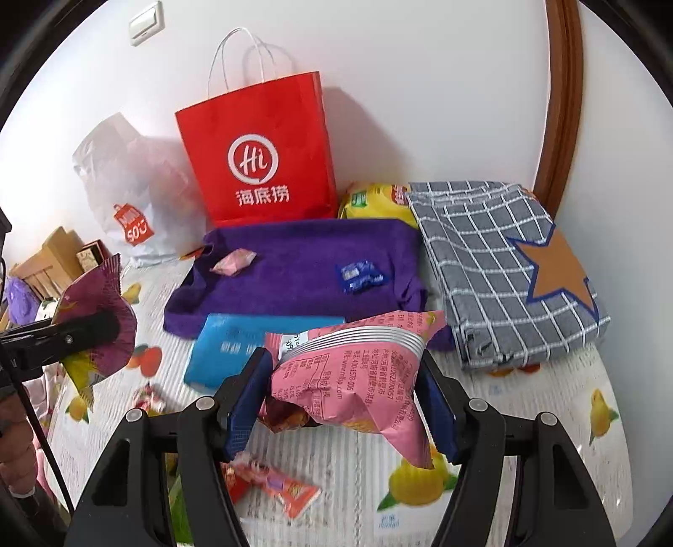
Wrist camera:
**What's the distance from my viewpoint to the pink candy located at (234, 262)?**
From the look of it, the pink candy located at (234, 262) is 36.7 centimetres from the camera.

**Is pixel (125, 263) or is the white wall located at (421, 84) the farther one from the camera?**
Depth comparison of pixel (125, 263) and the white wall located at (421, 84): the farther is pixel (125, 263).

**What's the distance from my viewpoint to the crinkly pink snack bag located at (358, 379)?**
The picture puts the crinkly pink snack bag located at (358, 379) at a depth of 7.9 centimetres.

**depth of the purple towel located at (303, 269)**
Relative to the camera, the purple towel located at (303, 269) sits at a depth of 38.0 centimetres.

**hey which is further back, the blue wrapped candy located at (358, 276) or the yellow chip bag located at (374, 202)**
Between the blue wrapped candy located at (358, 276) and the yellow chip bag located at (374, 202), the one lying at greater depth is the yellow chip bag.

